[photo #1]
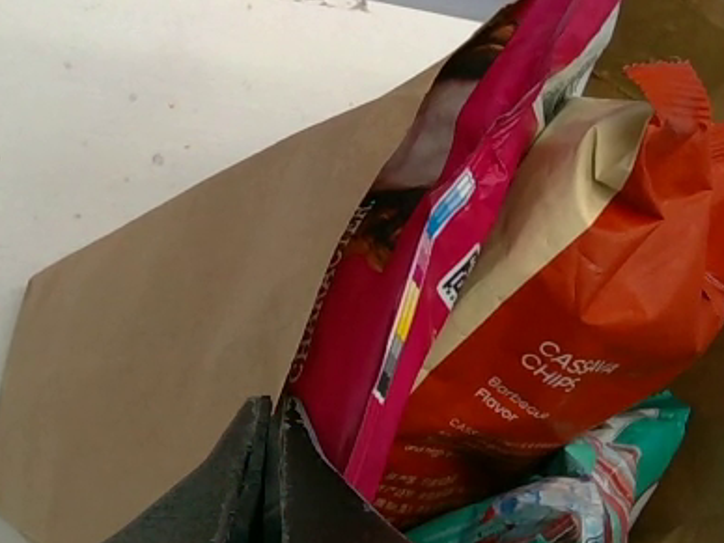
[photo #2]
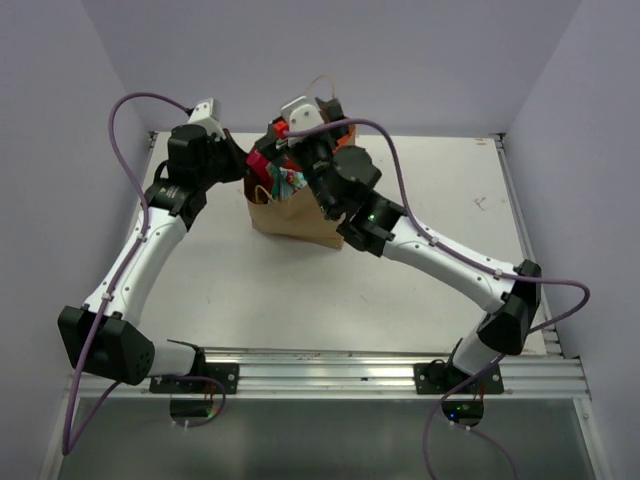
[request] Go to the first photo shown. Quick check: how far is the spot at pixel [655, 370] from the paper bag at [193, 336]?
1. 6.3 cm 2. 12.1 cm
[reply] 2
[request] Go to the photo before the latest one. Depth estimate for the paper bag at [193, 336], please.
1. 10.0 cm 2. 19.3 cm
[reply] 2
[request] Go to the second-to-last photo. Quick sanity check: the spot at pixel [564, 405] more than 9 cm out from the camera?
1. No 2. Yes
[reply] 2
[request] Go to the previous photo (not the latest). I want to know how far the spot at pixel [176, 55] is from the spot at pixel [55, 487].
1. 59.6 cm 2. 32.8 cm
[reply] 2
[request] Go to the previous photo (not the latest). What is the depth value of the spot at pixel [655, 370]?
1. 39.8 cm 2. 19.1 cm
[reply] 2
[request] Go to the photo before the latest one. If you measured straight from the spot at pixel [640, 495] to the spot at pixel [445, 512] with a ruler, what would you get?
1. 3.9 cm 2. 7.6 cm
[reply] 2
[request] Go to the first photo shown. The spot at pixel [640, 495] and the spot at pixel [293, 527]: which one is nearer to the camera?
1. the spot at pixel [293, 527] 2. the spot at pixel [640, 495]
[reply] 1
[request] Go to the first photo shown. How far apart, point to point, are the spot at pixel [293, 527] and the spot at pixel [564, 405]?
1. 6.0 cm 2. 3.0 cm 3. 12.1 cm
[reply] 3
